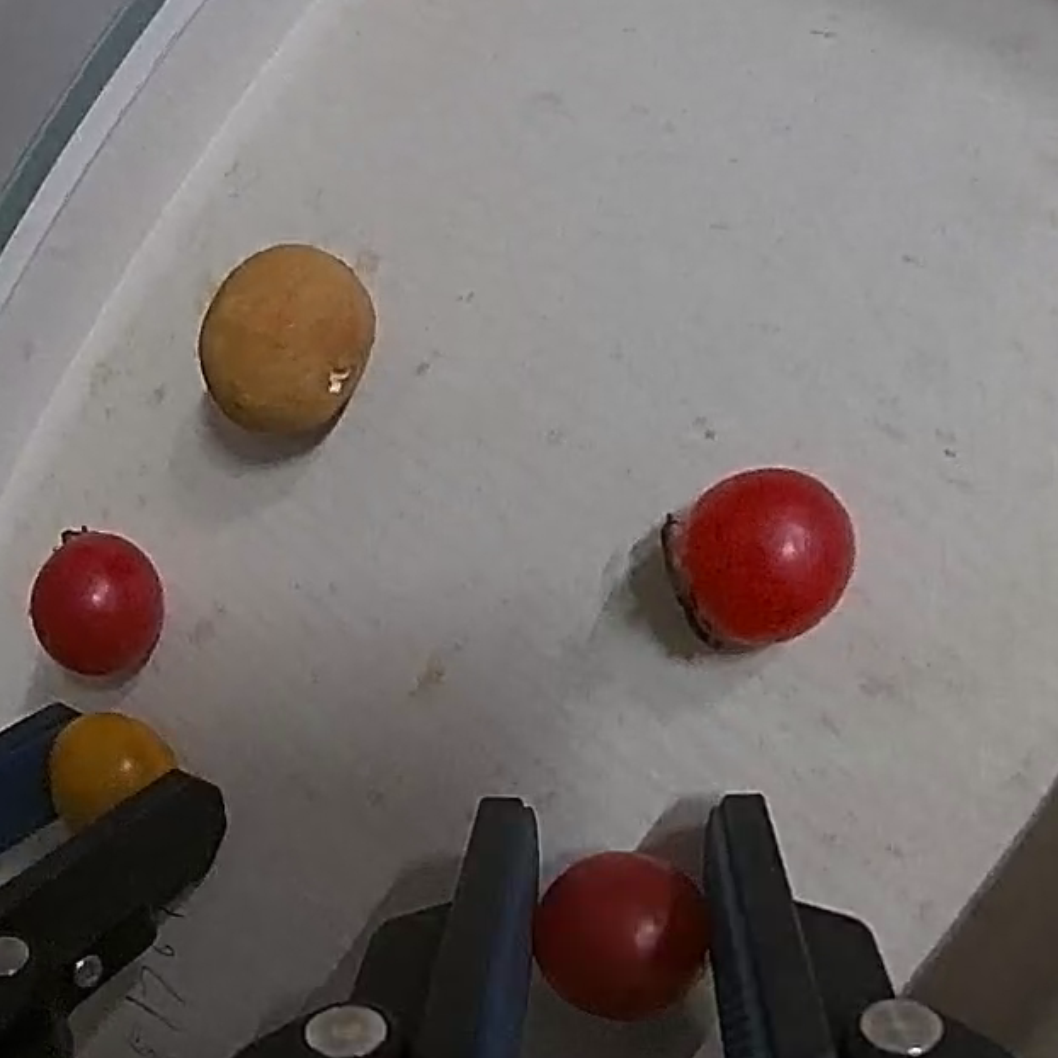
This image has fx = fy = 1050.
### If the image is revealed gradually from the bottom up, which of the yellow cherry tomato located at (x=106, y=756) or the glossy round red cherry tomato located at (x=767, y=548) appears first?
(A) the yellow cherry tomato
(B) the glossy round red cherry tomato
(A) the yellow cherry tomato

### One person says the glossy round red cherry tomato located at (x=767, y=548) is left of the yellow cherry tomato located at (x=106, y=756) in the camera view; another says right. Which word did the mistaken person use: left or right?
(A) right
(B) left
(B) left

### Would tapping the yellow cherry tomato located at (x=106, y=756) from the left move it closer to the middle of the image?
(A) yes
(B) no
(A) yes

